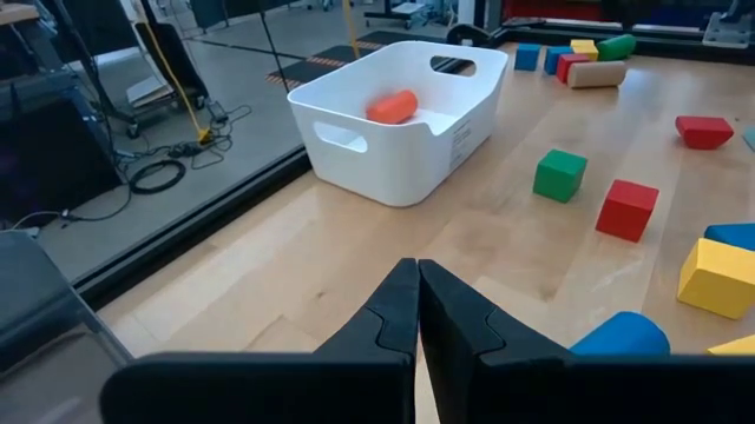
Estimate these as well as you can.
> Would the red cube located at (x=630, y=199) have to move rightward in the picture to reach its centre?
No.
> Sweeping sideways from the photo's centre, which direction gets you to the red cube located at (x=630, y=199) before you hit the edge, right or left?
Right.
